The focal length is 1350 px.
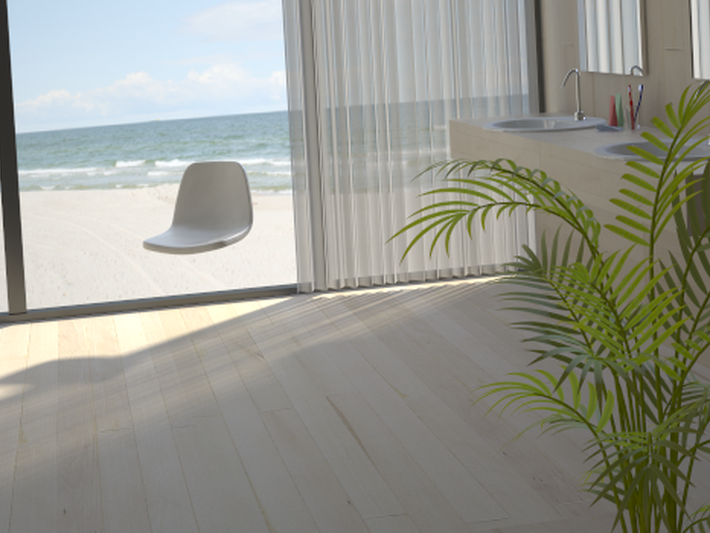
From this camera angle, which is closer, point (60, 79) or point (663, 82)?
point (663, 82)

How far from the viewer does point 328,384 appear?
4.79m

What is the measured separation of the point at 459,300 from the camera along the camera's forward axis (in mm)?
5985

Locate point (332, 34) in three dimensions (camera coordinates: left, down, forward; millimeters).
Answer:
(102, -1054, 6072)

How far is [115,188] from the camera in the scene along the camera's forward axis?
16238mm

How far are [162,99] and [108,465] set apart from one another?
40.8 ft

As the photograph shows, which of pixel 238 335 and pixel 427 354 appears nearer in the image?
pixel 427 354

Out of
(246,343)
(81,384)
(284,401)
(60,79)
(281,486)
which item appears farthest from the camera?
(60,79)

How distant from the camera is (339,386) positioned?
476 cm

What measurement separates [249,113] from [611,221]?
11230 millimetres

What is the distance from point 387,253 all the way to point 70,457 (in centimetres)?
240

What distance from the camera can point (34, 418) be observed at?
15.1ft

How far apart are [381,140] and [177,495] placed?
2724 mm

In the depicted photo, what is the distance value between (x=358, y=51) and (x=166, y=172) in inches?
414

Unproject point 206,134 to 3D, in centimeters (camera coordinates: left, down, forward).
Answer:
(179, -159, 1628)

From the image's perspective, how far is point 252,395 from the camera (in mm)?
4718

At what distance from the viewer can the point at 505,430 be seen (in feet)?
13.7

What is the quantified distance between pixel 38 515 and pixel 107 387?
1232mm

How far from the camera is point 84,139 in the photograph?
1606cm

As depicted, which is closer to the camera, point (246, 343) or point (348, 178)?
point (246, 343)

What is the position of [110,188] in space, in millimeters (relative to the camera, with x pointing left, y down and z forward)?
(2922, -943, 16228)

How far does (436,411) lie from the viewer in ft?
14.5

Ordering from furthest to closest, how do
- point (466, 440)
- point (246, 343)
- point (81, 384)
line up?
point (246, 343) → point (81, 384) → point (466, 440)
